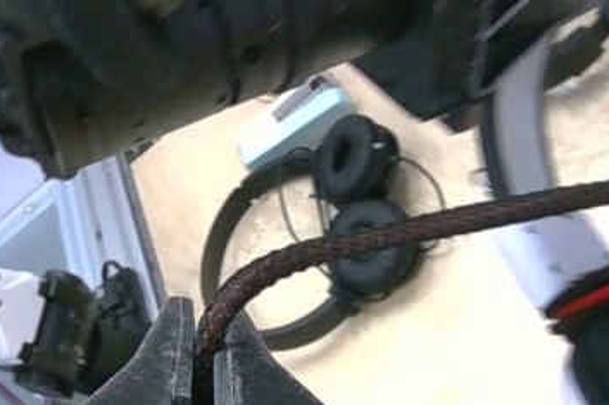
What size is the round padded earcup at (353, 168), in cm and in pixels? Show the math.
Real size: about 6.3 cm
Edge pixels: (336, 203), (376, 125)
Apparent size = sqrt((376 - 336)^2 + (203 - 125)^2) = 88 px
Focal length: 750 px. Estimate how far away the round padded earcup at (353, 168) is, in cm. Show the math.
Depth = focal length * real size / apparent size = 750 * 6.3 / 88 = 53.7 cm
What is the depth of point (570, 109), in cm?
51.4
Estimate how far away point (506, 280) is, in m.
0.49
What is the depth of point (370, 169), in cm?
53.5
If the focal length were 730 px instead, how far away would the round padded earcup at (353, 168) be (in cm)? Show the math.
Depth = focal length * real size / apparent size = 730 * 6.3 / 88 = 52.3 cm
